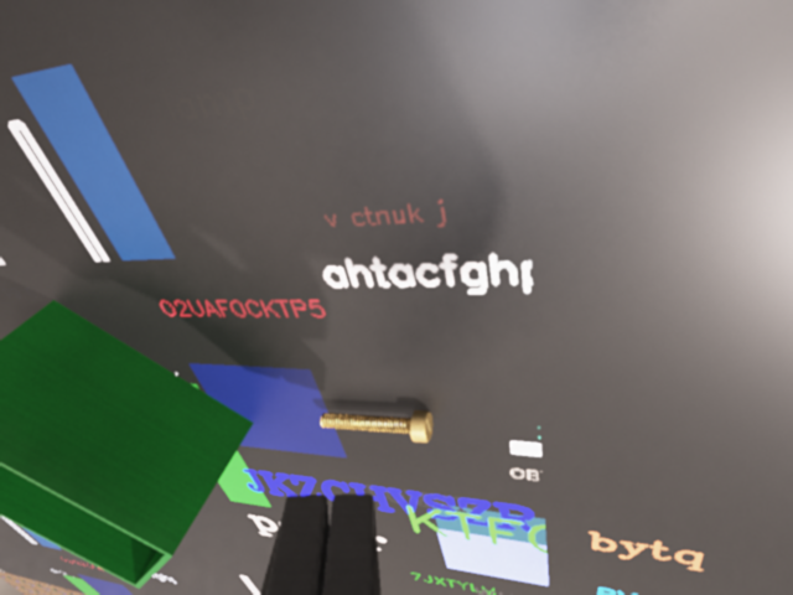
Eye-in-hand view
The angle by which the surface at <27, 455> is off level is 90 degrees.
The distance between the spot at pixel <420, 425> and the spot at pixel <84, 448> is 8.3 centimeters.
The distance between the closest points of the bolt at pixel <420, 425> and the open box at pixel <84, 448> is 2.9 centimeters.
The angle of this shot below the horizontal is 49 degrees.
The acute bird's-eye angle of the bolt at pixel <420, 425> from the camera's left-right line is 14 degrees.
